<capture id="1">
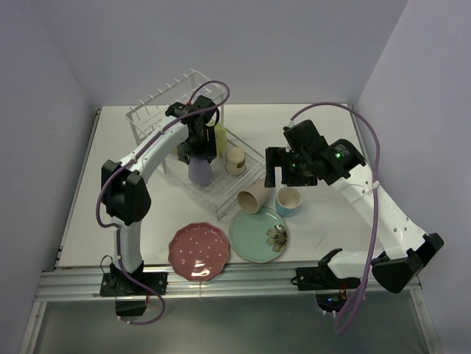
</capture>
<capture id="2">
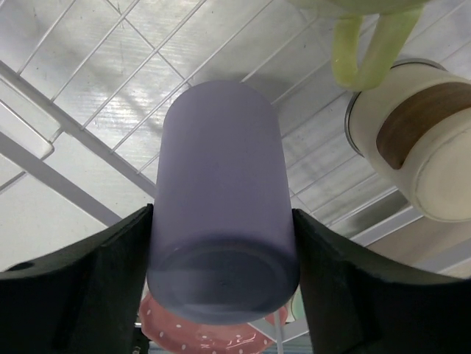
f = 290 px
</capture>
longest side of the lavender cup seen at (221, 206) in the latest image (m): 0.127
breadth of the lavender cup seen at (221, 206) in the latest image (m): 0.059
